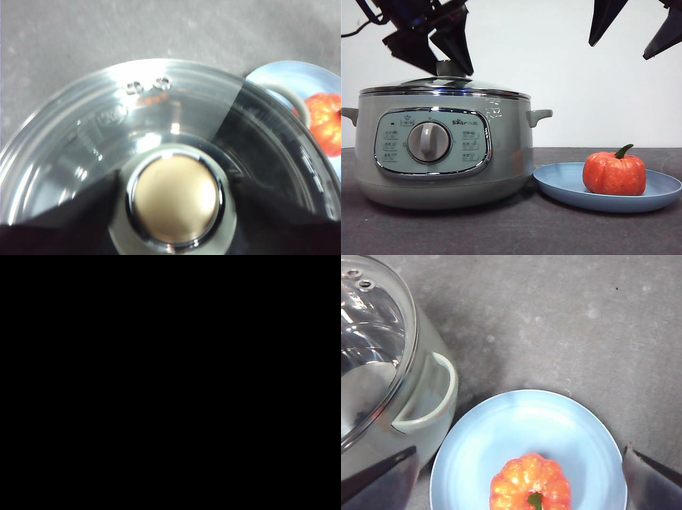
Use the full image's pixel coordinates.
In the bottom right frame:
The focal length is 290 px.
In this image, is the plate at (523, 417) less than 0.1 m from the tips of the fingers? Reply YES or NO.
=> NO.
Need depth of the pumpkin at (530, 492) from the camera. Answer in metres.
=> Around 0.263 m.
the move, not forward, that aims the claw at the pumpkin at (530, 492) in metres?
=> 0.008 m to the right / 0.102 m down.
